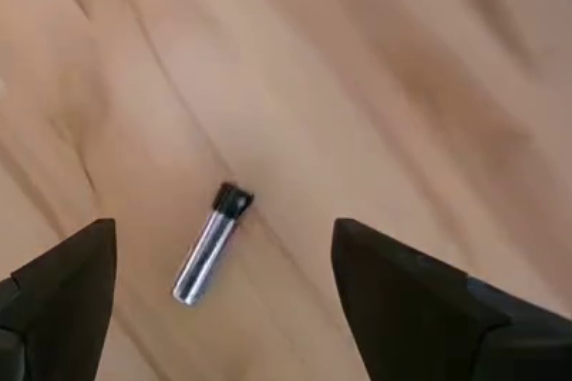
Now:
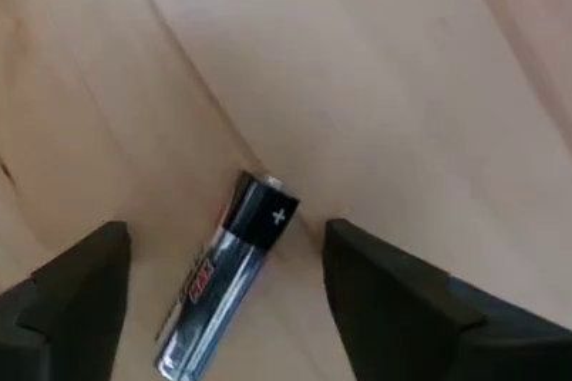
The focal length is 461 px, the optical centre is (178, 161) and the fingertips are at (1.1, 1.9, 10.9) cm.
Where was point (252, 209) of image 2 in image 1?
[227, 196]
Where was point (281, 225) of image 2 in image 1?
[242, 207]
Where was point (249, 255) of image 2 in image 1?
[226, 224]
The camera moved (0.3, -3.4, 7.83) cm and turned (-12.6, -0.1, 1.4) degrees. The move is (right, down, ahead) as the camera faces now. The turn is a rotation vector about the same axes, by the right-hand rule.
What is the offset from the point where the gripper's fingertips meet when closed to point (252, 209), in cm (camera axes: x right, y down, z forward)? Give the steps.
Match in image 1: (227, 196)
Lens distortion: small
Corrected for the turn = (227, 196) rotated by (12.6, 0.1, -1.4) degrees = (228, 93)
Shift in y = 93 - 209 = -116 px
Pixels from centre = 93 - 161 = -68 px
Depth = (focal length * move down - pixels from centre * move ahead) / shift = (461 * (-3.4) - (-68) * 7.83) / (-116) = (-1567.4 - (-532.44)) / (-116) = -1034.96 / (-116) = 8.9 cm
Right of the camera = (x - centre x) * depth / focal length = (252 - 178) * 8.9 / 461 = 1.4 cm
Down from the camera = (y - centre y) * depth / focal length = (209 - 161) * 8.9 / 461 = 0.9 cm
Offset = (right, down, depth) - fingertips = (1.4, 0.9, 8.9) - (1.1, 1.9, 10.9) = (0.3, -1.0, -2.0) cm
If I closed now, would that point be between the fingertips? maybe
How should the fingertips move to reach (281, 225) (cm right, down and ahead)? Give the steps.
Match in image 1: (242, 207)
Lens distortion: small
Corrected for the turn = (242, 207) rotated by (12.6, 0.1, -1.4) degrees = (243, 104)
Shift in y = 104 - 225 = -121 px
Pixels from centre = 104 - 161 = -57 px
Depth = (focal length * move down - pixels from centre * move ahead) / shift = (461 * (-3.4) - (-57) * 7.83) / (-121) = (-1567.4 - (-446.31)) / (-121) = -1121.09 / (-121) = 9.3 cm
Right of the camera = (x - centre x) * depth / focal length = (281 - 178) * 9.3 / 461 = 2.1 cm
Down from the camera = (y - centre y) * depth / focal length = (225 - 161) * 9.3 / 461 = 1.3 cm
Offset = (right, down, depth) - fingertips = (2.1, 1.3, 9.3) - (1.1, 1.9, 10.9) = (1.0, -0.6, -1.6) cm
If I closed now, would that point be between the fingertips? maybe
